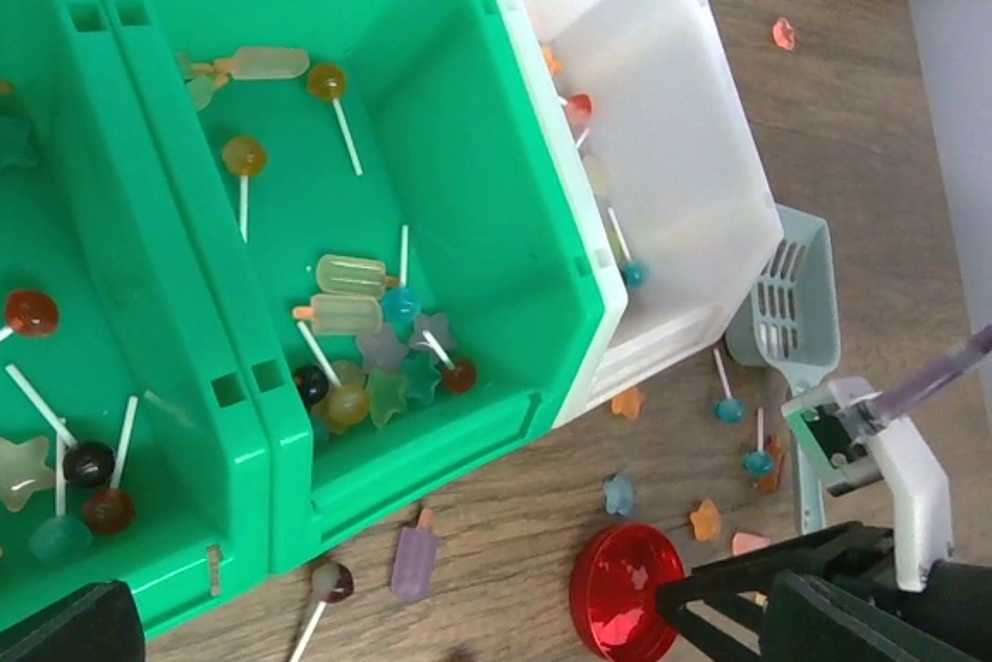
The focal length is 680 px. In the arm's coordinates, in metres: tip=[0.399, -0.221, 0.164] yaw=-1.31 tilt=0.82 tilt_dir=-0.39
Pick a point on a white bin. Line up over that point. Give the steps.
White bin: at (626, 24)
Spot straight below the gripper: (244, 563)
Gap right in the picture ≈ 0.161 m
Gap up in the picture ≈ 0.227 m
Picture right, in the arm's axes = (cos(yaw), sin(yaw)) = (cos(-1.31), sin(-1.31)) = (0.258, -0.966)
Picture up, in the arm's axes = (-sin(yaw), cos(yaw)) = (0.966, 0.258)
Move = gap right × picture right + gap up × picture up = 0.161 × (0.258, -0.966) + 0.227 × (0.966, 0.258) = (0.261, -0.097) m
Goal = tip + move = (0.399, -0.221) + (0.261, -0.097) = (0.660, -0.318) m
Distance to move = √(0.261² + (-0.097)²) = 0.278 m
Lined up to begin with (within 0.02 m)? 0.278 ≥ 0.02, so no
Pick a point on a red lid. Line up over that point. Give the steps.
Red lid: at (626, 561)
Spot straight below the gripper: (244, 563)
Gap right in the picture ≈ 0.192 m
Gap up in the picture ≈ -0.013 m
Picture right, in the arm's axes = (cos(yaw), sin(yaw)) = (cos(-1.31), sin(-1.31)) = (0.258, -0.966)
Picture up, in the arm's axes = (-sin(yaw), cos(yaw)) = (0.966, 0.258)
Move = gap right × picture right + gap up × picture up = 0.192 × (0.258, -0.966) + (-0.013) × (0.966, 0.258) = (0.037, -0.189) m
Goal = tip + move = (0.399, -0.221) + (0.037, -0.189) = (0.436, -0.410) m
Distance to move = √(0.037² + (-0.189)²) = 0.193 m
Lined up to begin with (within 0.02 m)? 0.193 ≥ 0.02, so no
